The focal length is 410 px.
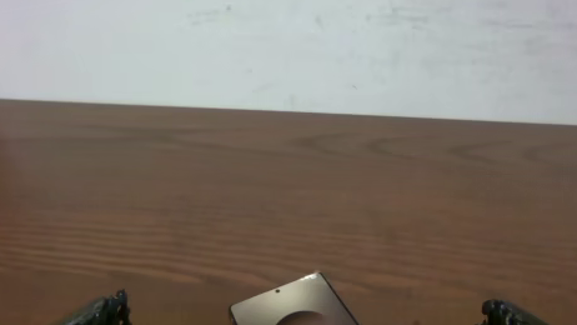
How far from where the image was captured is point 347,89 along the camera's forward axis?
57.8 centimetres

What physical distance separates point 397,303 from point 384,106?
0.35 meters

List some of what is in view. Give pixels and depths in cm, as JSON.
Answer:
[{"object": "pale wall", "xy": [411, 28], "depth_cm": 53.2}]

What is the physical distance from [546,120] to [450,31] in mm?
215

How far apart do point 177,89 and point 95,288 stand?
13.72 inches

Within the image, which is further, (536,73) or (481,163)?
(536,73)

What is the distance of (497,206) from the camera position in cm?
41.0

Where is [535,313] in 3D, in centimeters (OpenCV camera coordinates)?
(18.8, 11.5, 29.1)

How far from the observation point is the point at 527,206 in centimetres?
41.0

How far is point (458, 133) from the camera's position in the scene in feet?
1.85

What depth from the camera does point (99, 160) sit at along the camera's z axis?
0.49 metres

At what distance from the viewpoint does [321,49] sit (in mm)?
555

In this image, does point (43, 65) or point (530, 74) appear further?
point (43, 65)

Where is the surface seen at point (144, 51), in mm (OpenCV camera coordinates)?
(-199, -153, 581)

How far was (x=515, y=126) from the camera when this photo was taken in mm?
583

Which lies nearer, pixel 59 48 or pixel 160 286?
pixel 160 286

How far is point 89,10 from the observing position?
1.848ft

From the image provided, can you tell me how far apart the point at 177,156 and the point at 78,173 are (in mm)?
107
